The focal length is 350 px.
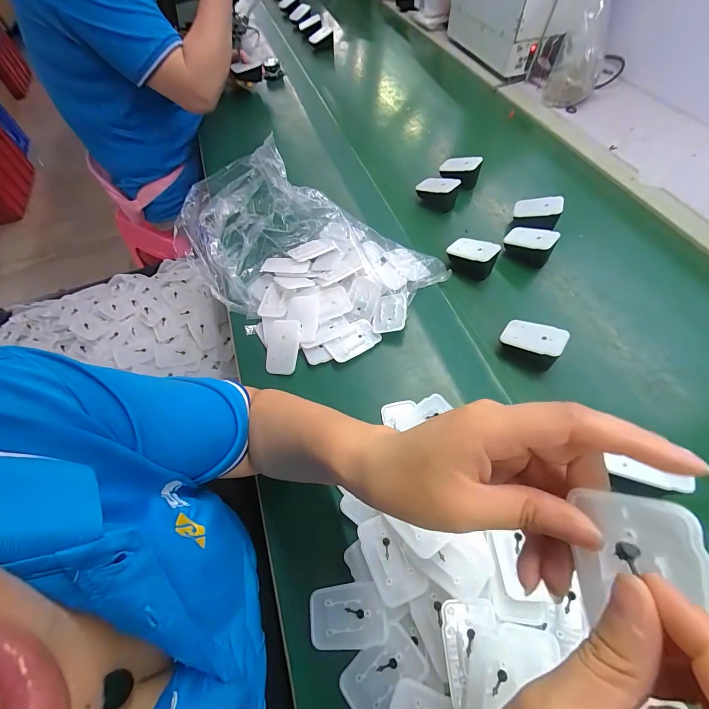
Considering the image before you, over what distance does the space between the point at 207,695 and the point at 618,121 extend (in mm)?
1031

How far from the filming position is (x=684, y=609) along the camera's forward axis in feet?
0.36

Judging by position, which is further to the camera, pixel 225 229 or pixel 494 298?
pixel 225 229

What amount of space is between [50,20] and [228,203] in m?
0.41

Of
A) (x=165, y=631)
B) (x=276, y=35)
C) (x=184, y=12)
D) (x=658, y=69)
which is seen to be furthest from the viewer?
(x=184, y=12)

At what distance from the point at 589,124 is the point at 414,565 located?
919mm

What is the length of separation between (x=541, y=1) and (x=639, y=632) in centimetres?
107.2

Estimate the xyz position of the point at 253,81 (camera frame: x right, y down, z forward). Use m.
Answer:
(-0.247, -0.665, 0.851)

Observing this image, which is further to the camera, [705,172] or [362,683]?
[705,172]

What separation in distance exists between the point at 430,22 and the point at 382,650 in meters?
1.46

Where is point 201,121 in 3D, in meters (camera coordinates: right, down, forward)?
(-0.350, -0.531, 0.796)

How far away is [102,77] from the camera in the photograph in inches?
24.87

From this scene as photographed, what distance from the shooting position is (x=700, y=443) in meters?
0.38

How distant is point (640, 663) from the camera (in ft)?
0.37

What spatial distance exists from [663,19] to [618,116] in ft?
0.85

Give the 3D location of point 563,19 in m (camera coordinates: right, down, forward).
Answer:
(0.444, -0.712, 0.742)

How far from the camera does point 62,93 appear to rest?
0.66 m

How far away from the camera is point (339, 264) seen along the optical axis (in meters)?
0.50

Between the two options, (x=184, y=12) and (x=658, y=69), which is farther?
(x=184, y=12)

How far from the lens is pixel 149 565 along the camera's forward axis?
0.18m

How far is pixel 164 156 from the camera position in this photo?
0.76 metres

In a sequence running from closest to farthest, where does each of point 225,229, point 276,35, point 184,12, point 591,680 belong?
1. point 591,680
2. point 225,229
3. point 276,35
4. point 184,12

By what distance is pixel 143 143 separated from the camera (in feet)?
2.42
